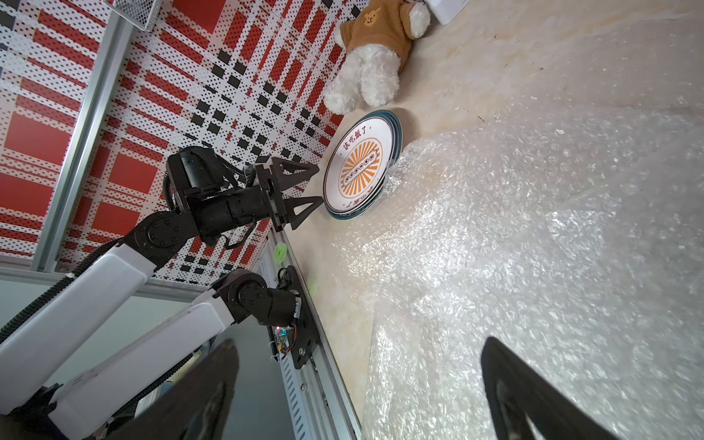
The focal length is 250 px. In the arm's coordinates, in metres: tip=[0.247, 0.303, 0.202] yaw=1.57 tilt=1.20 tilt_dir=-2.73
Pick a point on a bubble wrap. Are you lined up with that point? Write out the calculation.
Bubble wrap: pixel (533, 266)
Spot straight below the gripper: (514, 371)
Gap right in the image ≈ 0.039 m
Gap up in the image ≈ 0.075 m
Image right, in the arm's axes = (cos(yaw), sin(yaw)) = (cos(1.57), sin(1.57)) = (0.001, 1.000)
Image up, in the arm's axes = (-sin(yaw), cos(yaw)) = (-1.000, 0.001)
Move = gap right · image right + gap up · image up = 0.039 · (0.001, 1.000) + 0.075 · (-1.000, 0.001) = (-0.075, 0.039) m
New position = tip + move = (0.247, 0.303) + (-0.075, 0.039) = (0.172, 0.342) m
Distance to move = √((-0.075)² + 0.039²) = 0.085 m
Lined up (within 0.02 m)? 0.085 ≥ 0.02, so no
